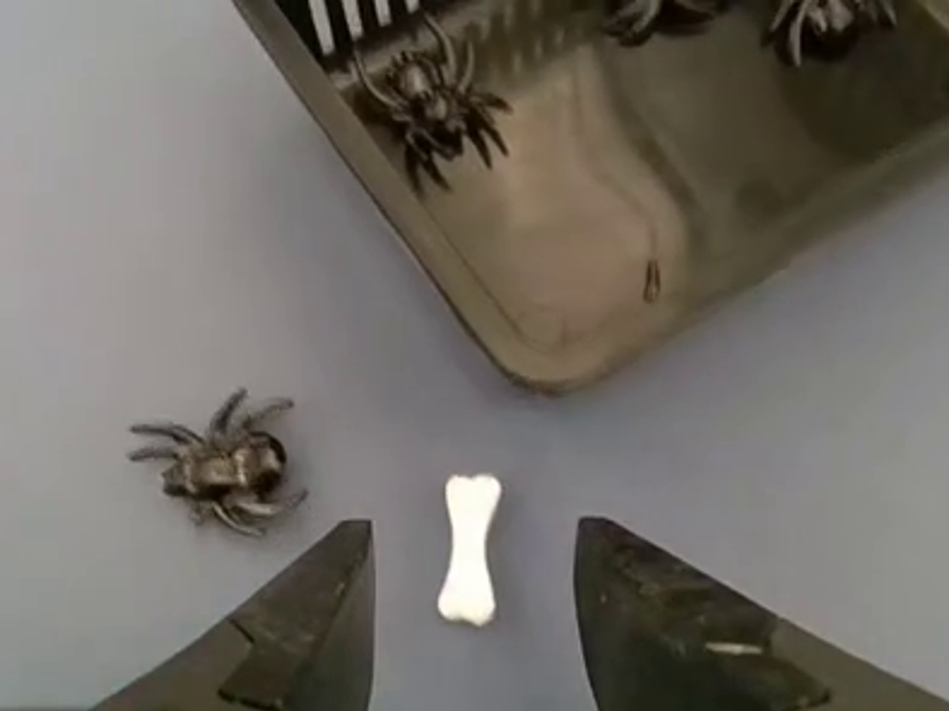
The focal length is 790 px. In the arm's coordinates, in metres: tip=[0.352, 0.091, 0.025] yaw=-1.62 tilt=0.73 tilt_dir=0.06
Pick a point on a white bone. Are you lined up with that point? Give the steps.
White bone: pixel (466, 601)
Where the gripper would land if lowered straight down: (477, 597)
Error right in the image ≈ -0.002 m
Error up in the image ≈ -0.001 m
Image right, in the arm's axes = (cos(yaw), sin(yaw)) = (cos(-1.62), sin(-1.62)) = (-0.049, -0.999)
Image up, in the arm's axes = (-sin(yaw), cos(yaw)) = (0.999, -0.049)
Move = error right × image right + error up × image up = -0.002 × (-0.049, -0.999) + (-0.001) × (0.999, -0.049) = (-0.001, 0.002) m
Target = tip + move = (0.352, 0.091) + (-0.001, 0.002) = (0.351, 0.093) m
Distance to move = √((-0.001)² + 0.002²) = 0.002 m
Lined up (within 0.02 m)? 0.002 < 0.02, so yes
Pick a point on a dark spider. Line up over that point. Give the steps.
Dark spider: pixel (225, 473)
Where the gripper would land if lowered straight down: (477, 597)
Error right in the image ≈ -0.045 m
Error up in the image ≈ 0.022 m
Image right, in the arm's axes = (cos(yaw), sin(yaw)) = (cos(-1.62), sin(-1.62)) = (-0.049, -0.999)
Image up, in the arm's axes = (-sin(yaw), cos(yaw)) = (0.999, -0.049)
Move = error right × image right + error up × image up = -0.045 × (-0.049, -0.999) + 0.022 × (0.999, -0.049) = (0.024, 0.044) m
Target = tip + move = (0.352, 0.091) + (0.024, 0.044) = (0.376, 0.135) m
Distance to move = √(0.024² + 0.044²) = 0.050 m
Lined up before moving (within 0.02 m)? 0.050 ≥ 0.02, so no
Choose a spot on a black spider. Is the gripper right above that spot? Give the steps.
Black spider: pixel (808, 39)
Where the gripper would land if lowered straight down: (477, 597)
Error right in the image ≈ 0.073 m
Error up in the image ≈ 0.116 m
Image right, in the arm's axes = (cos(yaw), sin(yaw)) = (cos(-1.62), sin(-1.62)) = (-0.049, -0.999)
Image up, in the arm's axes = (-sin(yaw), cos(yaw)) = (0.999, -0.049)
Move = error right × image right + error up × image up = 0.073 × (-0.049, -0.999) + 0.116 × (0.999, -0.049) = (0.112, -0.079) m
Target = tip + move = (0.352, 0.091) + (0.112, -0.079) = (0.464, 0.012) m
Distance to move = √(0.112² + (-0.079)²) = 0.137 m
Lined up (within 0.02 m)? 0.137 ≥ 0.02, so no
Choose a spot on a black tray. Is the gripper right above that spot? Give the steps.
Black tray: pixel (702, 155)
Where the gripper would land if lowered straight down: (477, 597)
Error right in the image ≈ 0.049 m
Error up in the image ≈ 0.088 m
Image right, in the arm's axes = (cos(yaw), sin(yaw)) = (cos(-1.62), sin(-1.62)) = (-0.049, -0.999)
Image up, in the arm's axes = (-sin(yaw), cos(yaw)) = (0.999, -0.049)
Move = error right × image right + error up × image up = 0.049 × (-0.049, -0.999) + 0.088 × (0.999, -0.049) = (0.086, -0.053) m
Target = tip + move = (0.352, 0.091) + (0.086, -0.053) = (0.438, 0.038) m
Distance to move = √(0.086² + (-0.053)²) = 0.101 m
Lined up (within 0.02 m)? 0.101 ≥ 0.02, so no
